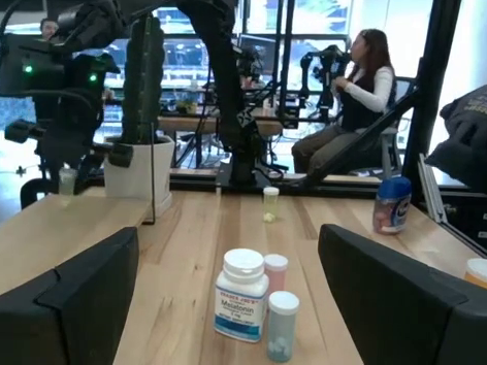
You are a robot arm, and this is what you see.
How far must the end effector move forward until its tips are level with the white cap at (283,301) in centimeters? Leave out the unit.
14.7
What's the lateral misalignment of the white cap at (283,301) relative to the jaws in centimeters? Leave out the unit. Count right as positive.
6.5
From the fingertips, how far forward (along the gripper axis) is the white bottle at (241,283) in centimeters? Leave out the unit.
16.6
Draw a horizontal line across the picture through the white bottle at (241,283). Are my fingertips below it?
no
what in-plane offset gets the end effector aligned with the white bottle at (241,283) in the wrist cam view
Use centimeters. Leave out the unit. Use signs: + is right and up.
(3.0, -14.0)
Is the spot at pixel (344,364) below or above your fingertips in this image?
below
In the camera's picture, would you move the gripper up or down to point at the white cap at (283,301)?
down
